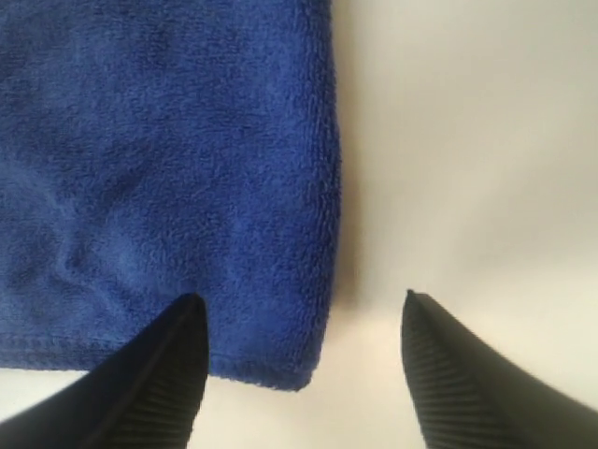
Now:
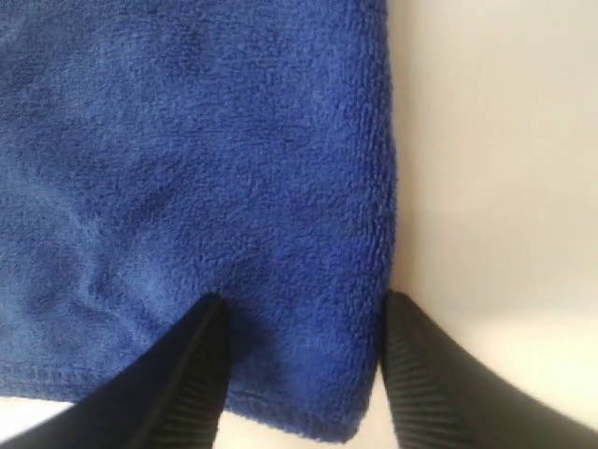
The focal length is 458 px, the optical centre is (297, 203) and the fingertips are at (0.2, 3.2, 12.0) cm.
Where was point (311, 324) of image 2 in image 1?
[267, 289]
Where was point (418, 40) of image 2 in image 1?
[357, 40]
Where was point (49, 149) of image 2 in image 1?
[28, 135]
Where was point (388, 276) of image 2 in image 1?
[334, 245]
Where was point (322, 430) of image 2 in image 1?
[278, 379]
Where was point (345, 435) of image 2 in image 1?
[298, 384]
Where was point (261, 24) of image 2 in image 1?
[221, 25]
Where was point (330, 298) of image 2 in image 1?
[284, 265]
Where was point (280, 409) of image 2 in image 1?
[240, 363]
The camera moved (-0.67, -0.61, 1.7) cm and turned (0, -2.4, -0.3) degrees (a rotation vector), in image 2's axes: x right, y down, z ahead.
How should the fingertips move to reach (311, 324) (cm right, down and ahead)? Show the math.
In image 1: (267, 289)
Lens distortion: small
Without the rotation = (267, 289) rotated by (0, 2.4, 0.3) degrees = (286, 289)
Parallax in y = 289 - 324 = -35 px
Pixels from centre = 289 - 203 = 86 px
Depth = (focal length * move down - pixels from centre * move ahead) / parallax = (458 * (-0.61) - 86 * 1.7) / (-35) = (-279.38 - 146.2) / (-35) = -425.58 / (-35) = 12.2 cm
Right of the camera = (x - centre x) * depth / focal length = (311 - 297) * 12.2 / 458 = 0.4 cm
Down from the camera = (y - centre y) * depth / focal length = (324 - 203) * 12.2 / 458 = 3.2 cm
Offset = (right, down, depth) - fingertips = (0.4, 3.2, 12.2) - (0.2, 3.2, 12.0) = (0.2, 0.0, 0.2) cm
Would the fingertips close on that exact spot? yes
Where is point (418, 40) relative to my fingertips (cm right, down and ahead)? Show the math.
In image 1: (357, 40)
Lens distortion: small
Without the rotation = (357, 40) rotated by (0, 2.4, 0.3) degrees = (377, 39)
Parallax in x = 377 - 418 = -41 px
Pixels from centre = 377 - 297 = 80 px
Depth = (focal length * move right - pixels from centre * move ahead) / parallax = (458 * (-0.67) - 80 * 1.7) / (-41) = (-306.86 - 136) / (-41) = -442.86 / (-41) = 10.8 cm
Right of the camera = (x - centre x) * depth / focal length = (418 - 297) * 10.8 / 458 = 2.9 cm
Down from the camera = (y - centre y) * depth / focal length = (40 - 203) * 10.8 / 458 = -3.8 cm
Offset = (right, down, depth) - fingertips = (2.9, -3.8, 10.8) - (0.2, 3.2, 12.0) = (2.7, -7.0, -1.2) cm
Would the fingertips close on that exact spot? no
